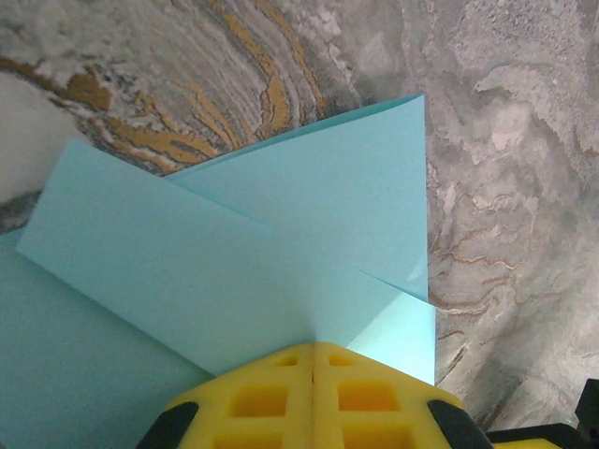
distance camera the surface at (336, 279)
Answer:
8.7 cm.
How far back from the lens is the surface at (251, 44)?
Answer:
6.4 cm.
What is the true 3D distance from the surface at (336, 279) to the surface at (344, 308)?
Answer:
0.9 cm.
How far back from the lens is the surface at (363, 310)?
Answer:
9.6 cm.
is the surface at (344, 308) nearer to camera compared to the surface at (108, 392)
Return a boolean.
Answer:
False
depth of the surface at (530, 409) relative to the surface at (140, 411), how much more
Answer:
15.4 cm.
